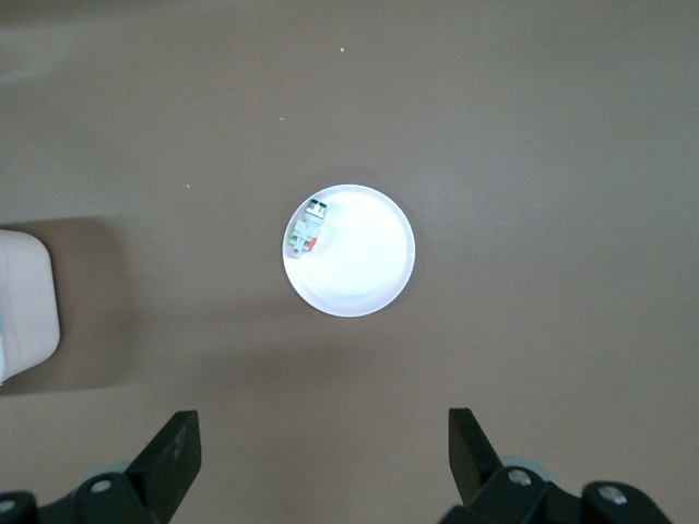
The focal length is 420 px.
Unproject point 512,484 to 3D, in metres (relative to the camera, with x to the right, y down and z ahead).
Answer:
(0.039, 0.053, 0.101)

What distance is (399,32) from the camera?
0.592 meters

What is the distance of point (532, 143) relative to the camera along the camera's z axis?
1.940 ft

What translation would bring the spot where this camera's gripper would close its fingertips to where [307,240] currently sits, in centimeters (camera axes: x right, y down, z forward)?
(-5.0, -9.1, 41.1)

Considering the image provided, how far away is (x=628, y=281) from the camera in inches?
23.37

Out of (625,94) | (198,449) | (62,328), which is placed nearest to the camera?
(198,449)

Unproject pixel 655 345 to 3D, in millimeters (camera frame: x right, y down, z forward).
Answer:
(433, 117, 596)

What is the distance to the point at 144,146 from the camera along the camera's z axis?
617 mm

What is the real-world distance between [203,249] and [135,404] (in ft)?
0.850

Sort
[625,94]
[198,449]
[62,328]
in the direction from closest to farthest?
1. [198,449]
2. [625,94]
3. [62,328]

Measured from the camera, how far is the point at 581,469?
60.9cm

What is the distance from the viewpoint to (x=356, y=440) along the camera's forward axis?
2.042 ft

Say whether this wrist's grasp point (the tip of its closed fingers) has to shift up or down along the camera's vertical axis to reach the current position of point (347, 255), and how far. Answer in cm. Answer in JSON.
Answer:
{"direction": "up", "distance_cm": 7.1}

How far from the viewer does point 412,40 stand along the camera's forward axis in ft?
1.943

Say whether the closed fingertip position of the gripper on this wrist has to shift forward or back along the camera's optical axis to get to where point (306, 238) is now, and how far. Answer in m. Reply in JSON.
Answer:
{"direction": "forward", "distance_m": 0.410}

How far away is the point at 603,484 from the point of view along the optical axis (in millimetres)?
100

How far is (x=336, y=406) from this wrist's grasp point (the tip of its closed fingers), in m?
0.482

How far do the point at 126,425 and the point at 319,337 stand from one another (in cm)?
32.7

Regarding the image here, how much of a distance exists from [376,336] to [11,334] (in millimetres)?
468

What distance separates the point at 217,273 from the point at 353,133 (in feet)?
0.927

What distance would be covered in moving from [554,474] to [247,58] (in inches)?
29.53

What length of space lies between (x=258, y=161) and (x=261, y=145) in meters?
0.022

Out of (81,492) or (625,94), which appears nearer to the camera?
(81,492)

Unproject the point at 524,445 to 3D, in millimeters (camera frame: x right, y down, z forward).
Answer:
(252, 266, 611)

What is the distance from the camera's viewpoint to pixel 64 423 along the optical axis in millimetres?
641

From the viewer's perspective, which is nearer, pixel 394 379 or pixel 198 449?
pixel 198 449

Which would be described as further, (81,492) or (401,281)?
(401,281)
